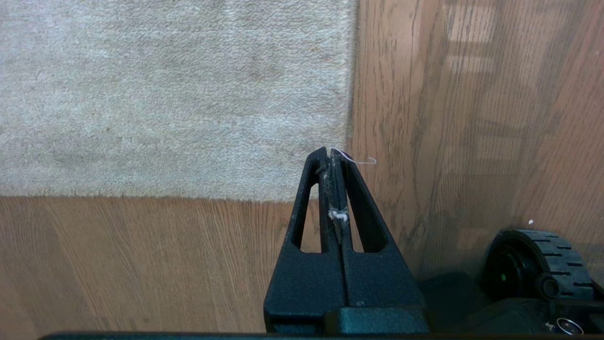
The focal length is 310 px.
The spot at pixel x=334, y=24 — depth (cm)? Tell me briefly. From where the picture was taken, the spot at pixel x=334, y=24 is about 37.3 cm away.
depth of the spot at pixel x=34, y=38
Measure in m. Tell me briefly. Seen from the camera, the spot at pixel x=34, y=38 lies at a depth of 0.393 m.
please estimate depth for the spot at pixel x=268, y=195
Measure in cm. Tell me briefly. From where the picture was taken, the spot at pixel x=268, y=195 is about 45.7 cm away.
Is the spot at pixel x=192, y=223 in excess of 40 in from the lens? No
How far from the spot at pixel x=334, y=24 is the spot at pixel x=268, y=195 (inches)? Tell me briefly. The distance from the spot at pixel x=268, y=195 to the spot at pixel x=334, y=24 is 9.8 in.
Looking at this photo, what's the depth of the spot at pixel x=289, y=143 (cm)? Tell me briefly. The camera is separated from the spot at pixel x=289, y=143 by 43.0 cm.
